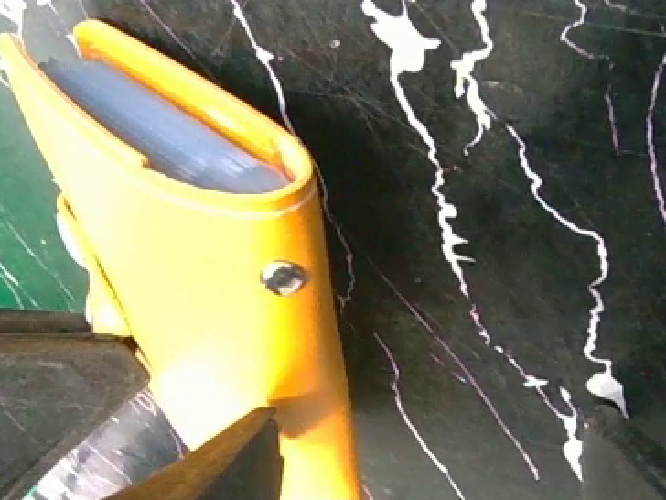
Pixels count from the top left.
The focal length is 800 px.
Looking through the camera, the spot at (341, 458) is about 163 millimeters away.
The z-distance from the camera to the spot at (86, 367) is 170 millimeters.
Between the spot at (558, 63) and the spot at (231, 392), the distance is 86 millimeters.
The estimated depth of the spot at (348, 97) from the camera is 132 millimeters.
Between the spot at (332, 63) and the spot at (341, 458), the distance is 80 millimeters.
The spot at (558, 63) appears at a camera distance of 105 millimeters.
